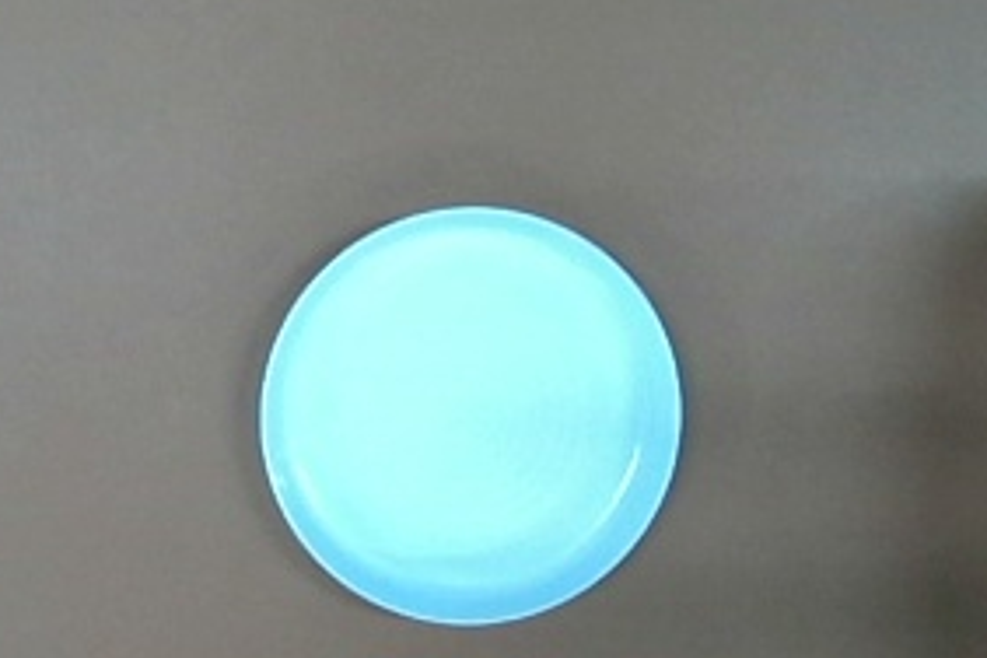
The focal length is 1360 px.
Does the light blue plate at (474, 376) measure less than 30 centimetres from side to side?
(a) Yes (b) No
(a) Yes
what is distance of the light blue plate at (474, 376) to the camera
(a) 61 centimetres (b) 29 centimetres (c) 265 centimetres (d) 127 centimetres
(a) 61 centimetres
